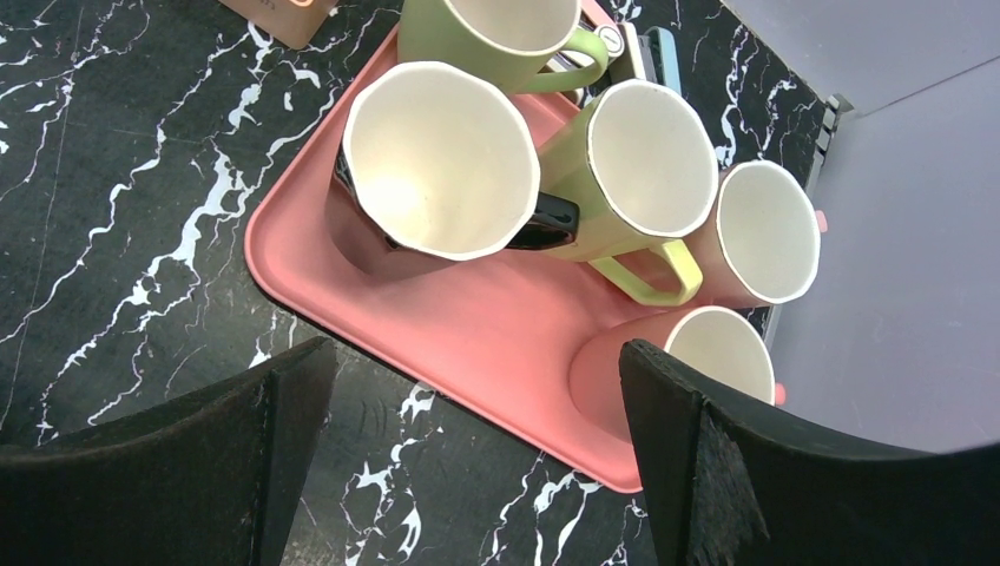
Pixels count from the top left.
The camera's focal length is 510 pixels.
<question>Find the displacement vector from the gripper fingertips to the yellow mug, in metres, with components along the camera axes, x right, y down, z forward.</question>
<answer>(0.079, -0.086, 0.132)</answer>
